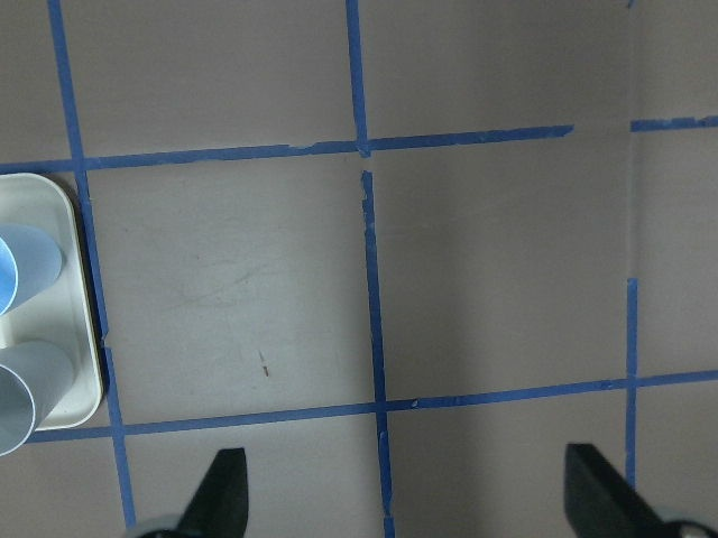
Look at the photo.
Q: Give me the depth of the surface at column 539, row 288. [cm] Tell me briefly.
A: Around 47.7 cm.
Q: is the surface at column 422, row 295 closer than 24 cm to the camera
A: No
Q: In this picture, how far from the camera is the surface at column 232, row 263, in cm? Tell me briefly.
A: It's roughly 45.6 cm from the lens.
